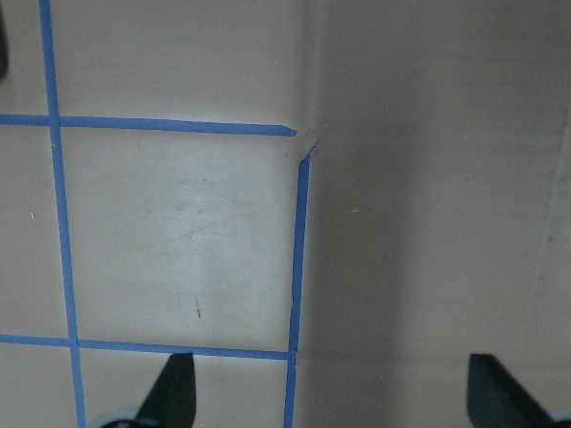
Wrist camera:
What's the spatial distance between the point at 398,339 and the point at 230,13 in cm? Round it. Tell me briefly.
Roughly 36 centimeters.
Estimate how far from the lens the point at 407,277 is. [cm] Round it. Tell me briefly.
About 45 centimeters from the camera.
At what distance from the camera does the point at 231,134 appear in cm? Round it. Answer in a sentence.
It's about 42 centimeters away.
